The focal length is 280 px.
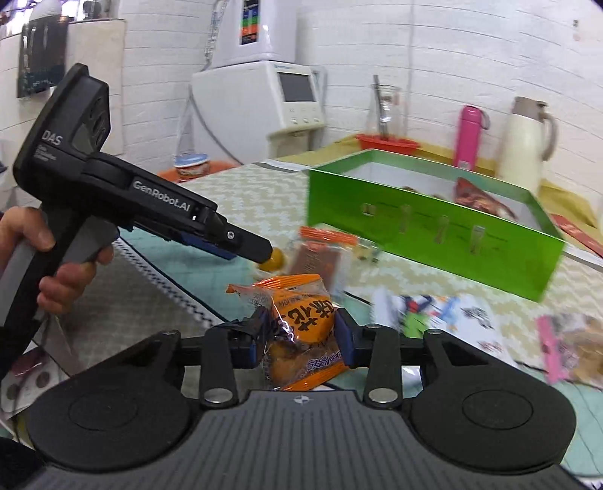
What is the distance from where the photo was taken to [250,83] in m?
0.717

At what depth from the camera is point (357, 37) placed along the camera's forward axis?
2.282ft

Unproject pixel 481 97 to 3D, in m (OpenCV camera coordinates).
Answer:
(0.484, -0.402, 0.572)

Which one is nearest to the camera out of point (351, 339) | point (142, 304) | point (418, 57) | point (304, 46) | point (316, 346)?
point (351, 339)

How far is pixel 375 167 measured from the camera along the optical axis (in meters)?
0.451

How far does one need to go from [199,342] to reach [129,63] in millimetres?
1071

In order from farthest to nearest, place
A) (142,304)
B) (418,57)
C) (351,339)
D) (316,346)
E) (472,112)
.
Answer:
(418,57)
(472,112)
(142,304)
(316,346)
(351,339)

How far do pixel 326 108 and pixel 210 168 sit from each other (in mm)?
430

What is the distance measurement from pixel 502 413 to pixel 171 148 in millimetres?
1178

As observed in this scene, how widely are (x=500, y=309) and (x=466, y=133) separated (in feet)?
1.865

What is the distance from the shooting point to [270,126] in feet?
2.436

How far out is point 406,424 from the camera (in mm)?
46

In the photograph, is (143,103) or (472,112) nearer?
(472,112)

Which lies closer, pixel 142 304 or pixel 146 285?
pixel 142 304

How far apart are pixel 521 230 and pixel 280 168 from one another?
47.0cm

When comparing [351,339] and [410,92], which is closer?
[351,339]

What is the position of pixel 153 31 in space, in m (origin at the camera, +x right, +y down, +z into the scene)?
(-0.548, -0.789, 0.698)

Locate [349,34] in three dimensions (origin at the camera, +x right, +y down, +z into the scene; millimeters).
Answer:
(149, -673, 704)

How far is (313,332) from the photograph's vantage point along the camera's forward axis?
0.126 metres

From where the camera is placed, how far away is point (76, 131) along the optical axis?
0.110 metres

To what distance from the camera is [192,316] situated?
19.0cm

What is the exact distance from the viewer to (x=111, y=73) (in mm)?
655

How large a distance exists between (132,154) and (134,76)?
0.296 meters
